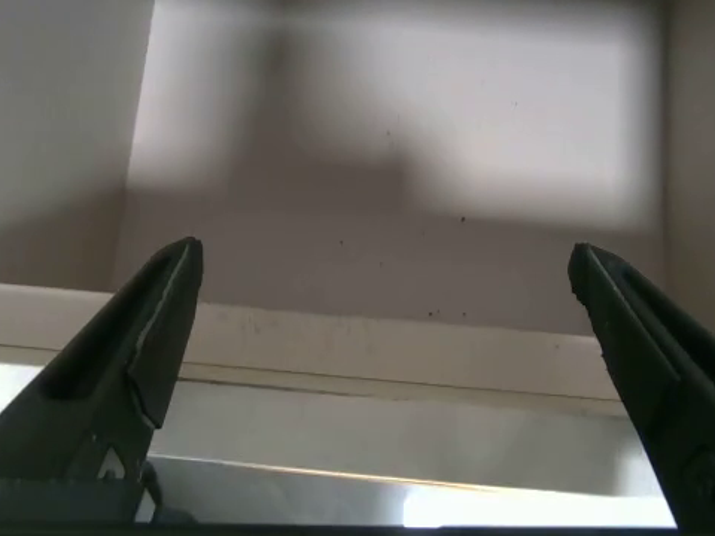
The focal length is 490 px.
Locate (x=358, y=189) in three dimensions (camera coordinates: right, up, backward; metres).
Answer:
(0.000, 0.050, -0.309)

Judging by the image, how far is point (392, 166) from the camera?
311 millimetres

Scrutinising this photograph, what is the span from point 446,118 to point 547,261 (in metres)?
0.112

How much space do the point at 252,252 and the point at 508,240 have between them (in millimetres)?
160

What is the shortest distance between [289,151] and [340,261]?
0.078m

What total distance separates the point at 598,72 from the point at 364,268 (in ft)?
0.663

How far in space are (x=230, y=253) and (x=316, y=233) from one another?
0.055 m

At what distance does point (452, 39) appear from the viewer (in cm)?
32.1

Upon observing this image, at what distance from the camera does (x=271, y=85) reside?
0.313m

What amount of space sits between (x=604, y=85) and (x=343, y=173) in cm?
18.1

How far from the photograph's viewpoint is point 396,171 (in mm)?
311

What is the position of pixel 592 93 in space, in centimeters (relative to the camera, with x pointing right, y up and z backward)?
(15.4, 11.5, -31.7)

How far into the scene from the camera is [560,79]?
0.318 m

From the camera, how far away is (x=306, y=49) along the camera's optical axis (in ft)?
1.041

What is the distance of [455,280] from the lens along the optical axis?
0.302 metres

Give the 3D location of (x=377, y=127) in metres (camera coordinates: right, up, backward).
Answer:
(0.013, 0.091, -0.314)

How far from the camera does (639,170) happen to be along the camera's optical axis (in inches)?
12.15

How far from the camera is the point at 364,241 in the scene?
1.000 feet
